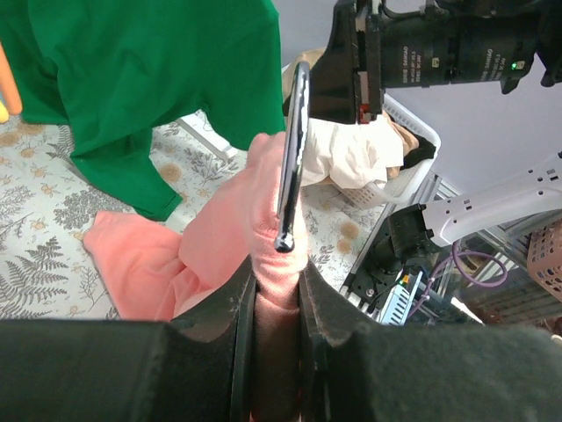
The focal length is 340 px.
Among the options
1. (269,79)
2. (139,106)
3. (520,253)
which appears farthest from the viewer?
(520,253)

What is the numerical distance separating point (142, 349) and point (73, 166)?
0.633m

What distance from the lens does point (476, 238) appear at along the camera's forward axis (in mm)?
825

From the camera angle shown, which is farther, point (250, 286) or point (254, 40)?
point (254, 40)

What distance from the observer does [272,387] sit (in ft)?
0.328

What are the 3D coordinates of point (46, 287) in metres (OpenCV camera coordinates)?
(-0.327, 0.098, 0.465)

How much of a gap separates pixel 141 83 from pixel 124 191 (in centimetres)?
18.4

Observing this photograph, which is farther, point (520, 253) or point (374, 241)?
point (520, 253)

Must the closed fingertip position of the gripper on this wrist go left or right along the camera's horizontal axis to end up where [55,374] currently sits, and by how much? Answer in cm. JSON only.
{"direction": "left", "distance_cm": 1.7}

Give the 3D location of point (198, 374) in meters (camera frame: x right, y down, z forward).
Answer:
(-0.012, 0.022, 0.047)

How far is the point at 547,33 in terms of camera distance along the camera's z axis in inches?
9.20

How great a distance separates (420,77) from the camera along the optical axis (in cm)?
27.3

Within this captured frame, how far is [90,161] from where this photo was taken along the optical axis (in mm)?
543

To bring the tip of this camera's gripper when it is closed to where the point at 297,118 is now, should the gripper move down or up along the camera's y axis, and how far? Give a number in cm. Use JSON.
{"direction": "up", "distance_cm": 4.6}

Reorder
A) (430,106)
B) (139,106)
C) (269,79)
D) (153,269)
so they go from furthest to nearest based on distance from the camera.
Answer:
(430,106) → (153,269) → (139,106) → (269,79)

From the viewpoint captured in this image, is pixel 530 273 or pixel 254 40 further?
pixel 530 273

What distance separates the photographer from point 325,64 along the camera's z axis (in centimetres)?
29.1

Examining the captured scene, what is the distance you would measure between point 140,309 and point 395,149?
539 millimetres

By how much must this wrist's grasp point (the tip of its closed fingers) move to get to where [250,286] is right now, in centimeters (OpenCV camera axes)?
(-0.6, 0.3, -4.6)

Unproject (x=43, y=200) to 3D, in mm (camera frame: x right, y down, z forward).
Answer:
(-370, -24, 520)

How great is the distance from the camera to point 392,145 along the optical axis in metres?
0.667

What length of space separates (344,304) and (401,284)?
2.021 ft

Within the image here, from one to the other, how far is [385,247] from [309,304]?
21.82 inches

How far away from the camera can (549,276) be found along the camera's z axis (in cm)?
73.5

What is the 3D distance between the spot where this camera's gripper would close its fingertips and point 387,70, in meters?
0.204

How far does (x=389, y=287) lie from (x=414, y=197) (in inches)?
10.67

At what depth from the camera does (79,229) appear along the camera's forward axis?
516mm
